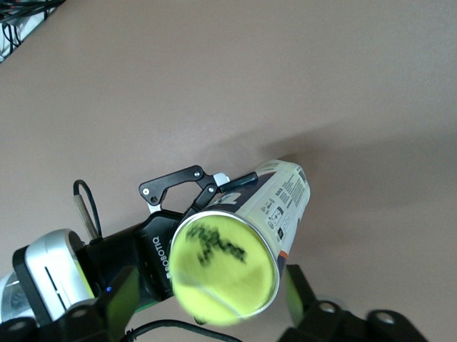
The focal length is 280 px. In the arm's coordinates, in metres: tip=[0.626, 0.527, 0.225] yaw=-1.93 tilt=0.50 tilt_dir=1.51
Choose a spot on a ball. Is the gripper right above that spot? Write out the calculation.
Ball: pixel (223, 274)
Where the gripper would land: (212, 272)
Gap right in the image ≈ 0.015 m
Gap up in the image ≈ 0.011 m
Image right, in the arm's axes = (cos(yaw), sin(yaw)) = (cos(-1.93), sin(-1.93)) = (-0.352, -0.936)
Image up, in the arm's axes = (-sin(yaw), cos(yaw)) = (0.936, -0.352)
Move = gap right × image right + gap up × image up = 0.015 × (-0.352, -0.936) + 0.011 × (0.936, -0.352) = (0.005, -0.018) m
Goal = tip + move = (0.626, 0.527) + (0.005, -0.018) = (0.631, 0.509) m
Length of the move = √(0.005² + (-0.018)²) = 0.019 m
Lined up (within 0.02 m)? 0.019 < 0.02, so yes
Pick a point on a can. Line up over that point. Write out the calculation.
Can: pixel (268, 204)
Where the gripper would land: (212, 272)
Gap right in the image ≈ 0.024 m
Gap up in the image ≈ 0.036 m
Image right, in the arm's axes = (cos(yaw), sin(yaw)) = (cos(-1.93), sin(-1.93)) = (-0.352, -0.936)
Image up, in the arm's axes = (-sin(yaw), cos(yaw)) = (0.936, -0.352)
Move = gap right × image right + gap up × image up = 0.024 × (-0.352, -0.936) + 0.036 × (0.936, -0.352) = (0.025, -0.035) m
Goal = tip + move = (0.626, 0.527) + (0.025, -0.035) = (0.651, 0.492) m
Length of the move = √(0.025² + (-0.035)²) = 0.043 m
Lined up before moving (within 0.02 m)? 0.043 ≥ 0.02, so no
